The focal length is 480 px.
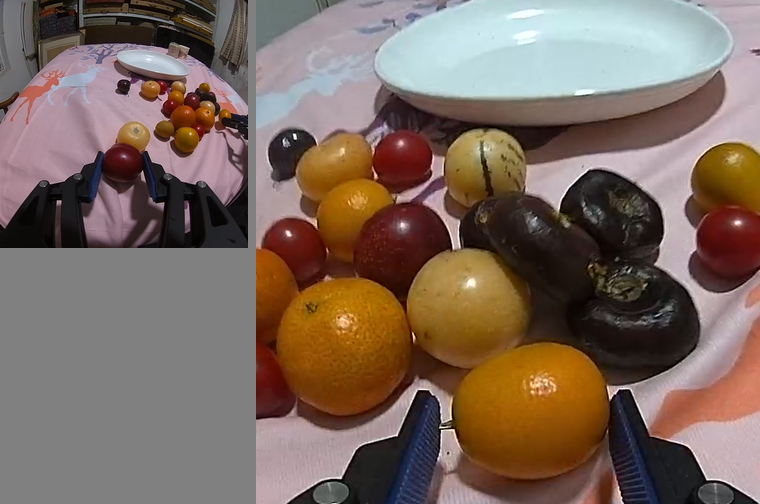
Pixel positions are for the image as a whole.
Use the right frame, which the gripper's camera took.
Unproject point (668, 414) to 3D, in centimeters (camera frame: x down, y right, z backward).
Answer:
(4.9, 4.9, -13.5)

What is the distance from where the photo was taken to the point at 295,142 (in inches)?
10.81

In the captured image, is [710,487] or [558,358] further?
[558,358]

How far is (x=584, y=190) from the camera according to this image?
188 mm

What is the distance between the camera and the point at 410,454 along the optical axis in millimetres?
89

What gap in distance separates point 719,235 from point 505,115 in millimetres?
130

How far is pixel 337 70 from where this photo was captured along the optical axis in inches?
16.12

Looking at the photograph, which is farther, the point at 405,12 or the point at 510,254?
the point at 405,12

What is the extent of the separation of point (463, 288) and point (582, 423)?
57 mm

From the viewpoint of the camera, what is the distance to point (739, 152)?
18.8 centimetres

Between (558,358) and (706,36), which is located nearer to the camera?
(558,358)

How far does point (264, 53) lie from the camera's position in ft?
1.61

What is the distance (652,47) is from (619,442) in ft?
1.07

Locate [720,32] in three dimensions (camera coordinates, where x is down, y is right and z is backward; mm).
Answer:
(-160, 150, -296)

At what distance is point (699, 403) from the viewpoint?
13.9cm

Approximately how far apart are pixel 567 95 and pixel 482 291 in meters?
0.13

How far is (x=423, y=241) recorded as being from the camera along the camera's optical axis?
17.3 centimetres
